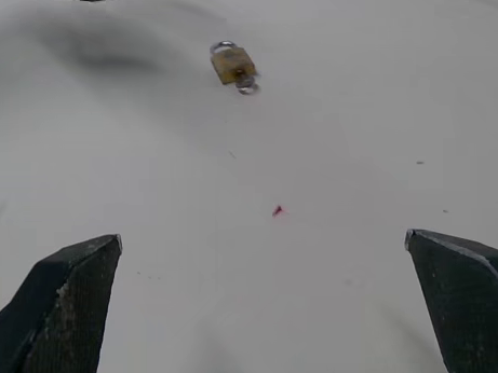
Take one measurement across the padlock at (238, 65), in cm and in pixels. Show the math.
Actual span ≈ 2.5 cm
Edge pixels: (217, 76), (251, 59)
Span in the image = √((251 − 217)² + (76 − 59)²) = 38 px
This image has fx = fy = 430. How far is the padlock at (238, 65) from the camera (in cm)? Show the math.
Distance = focal length × actual span ÷ span in the image = 430 × 2.5 ÷ 38 = 28.3 cm
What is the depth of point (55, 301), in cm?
6.7
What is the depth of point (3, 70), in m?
0.326
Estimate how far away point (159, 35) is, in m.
0.322
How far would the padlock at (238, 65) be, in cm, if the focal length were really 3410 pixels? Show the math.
Distance = focal length × actual span ÷ span in the image = 3410 × 2.5 ÷ 38 = 224.3 cm
